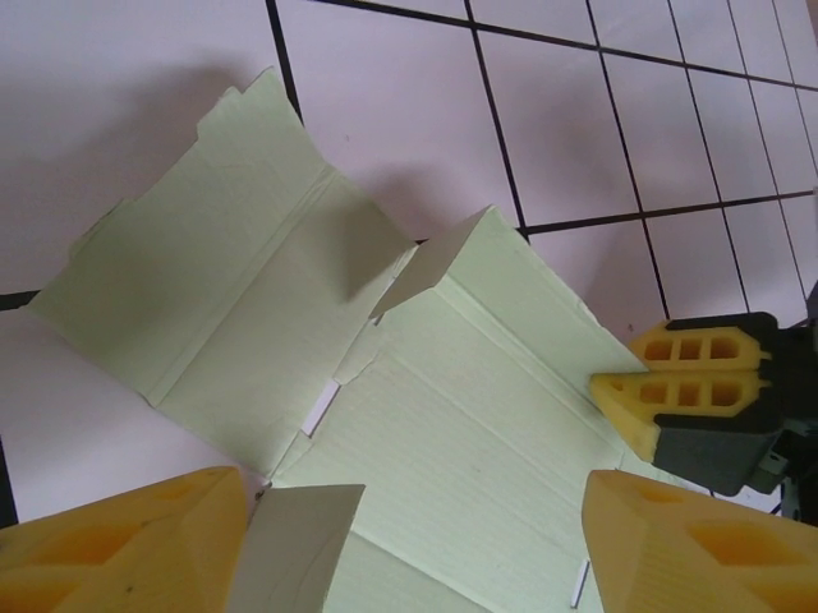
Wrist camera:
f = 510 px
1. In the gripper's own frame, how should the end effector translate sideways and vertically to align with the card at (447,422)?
right 1.4 cm; down 5.3 cm
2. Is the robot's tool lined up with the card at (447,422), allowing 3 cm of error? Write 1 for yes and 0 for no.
0
